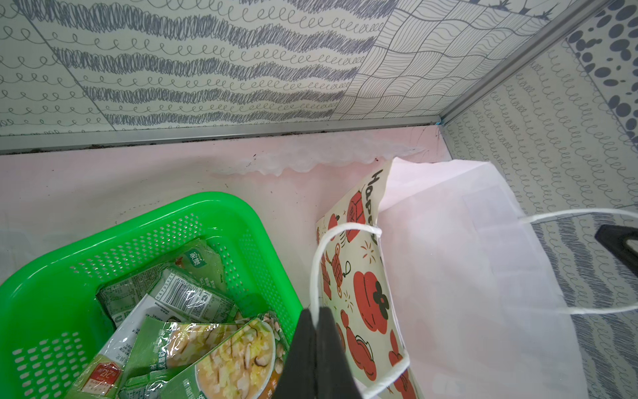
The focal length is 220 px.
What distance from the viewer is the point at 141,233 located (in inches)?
10.34

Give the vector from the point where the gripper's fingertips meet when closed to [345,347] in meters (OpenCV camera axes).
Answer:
(0.036, 0.120, 0.170)

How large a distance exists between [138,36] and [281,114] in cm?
24.9

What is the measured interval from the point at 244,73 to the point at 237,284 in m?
0.309

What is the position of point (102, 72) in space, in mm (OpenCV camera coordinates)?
(-273, -146, 286)

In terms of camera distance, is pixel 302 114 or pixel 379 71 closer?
pixel 379 71

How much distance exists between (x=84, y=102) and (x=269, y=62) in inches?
10.60

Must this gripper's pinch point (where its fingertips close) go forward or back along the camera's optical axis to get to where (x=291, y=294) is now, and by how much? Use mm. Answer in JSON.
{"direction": "forward", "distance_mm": 188}

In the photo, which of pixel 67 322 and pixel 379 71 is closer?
pixel 67 322

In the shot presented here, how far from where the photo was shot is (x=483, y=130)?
606mm

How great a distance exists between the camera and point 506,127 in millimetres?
558

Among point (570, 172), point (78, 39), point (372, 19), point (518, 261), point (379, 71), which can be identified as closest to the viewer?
point (518, 261)

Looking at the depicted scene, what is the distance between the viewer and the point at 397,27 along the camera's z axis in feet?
1.141

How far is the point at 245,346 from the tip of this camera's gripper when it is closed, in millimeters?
236

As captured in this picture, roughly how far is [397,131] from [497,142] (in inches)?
10.35

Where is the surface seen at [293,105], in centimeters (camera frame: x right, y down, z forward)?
(-4.2, -16.8, 44.9)

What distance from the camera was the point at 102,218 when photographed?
32.6 cm

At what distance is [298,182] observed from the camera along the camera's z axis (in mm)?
445

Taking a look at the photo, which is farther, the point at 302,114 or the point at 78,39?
the point at 302,114

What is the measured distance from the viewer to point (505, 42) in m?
0.458

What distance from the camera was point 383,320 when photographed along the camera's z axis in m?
0.176

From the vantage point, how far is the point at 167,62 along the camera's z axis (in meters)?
0.297

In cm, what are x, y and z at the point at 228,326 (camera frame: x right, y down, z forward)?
(-11.1, 15.9, 28.9)

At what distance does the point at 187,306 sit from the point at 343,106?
446 millimetres

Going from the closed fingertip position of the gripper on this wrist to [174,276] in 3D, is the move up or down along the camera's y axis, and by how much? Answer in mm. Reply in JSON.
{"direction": "down", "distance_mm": 47}

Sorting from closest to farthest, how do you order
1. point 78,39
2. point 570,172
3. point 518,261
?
1. point 518,261
2. point 78,39
3. point 570,172

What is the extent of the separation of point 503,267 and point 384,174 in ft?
0.505
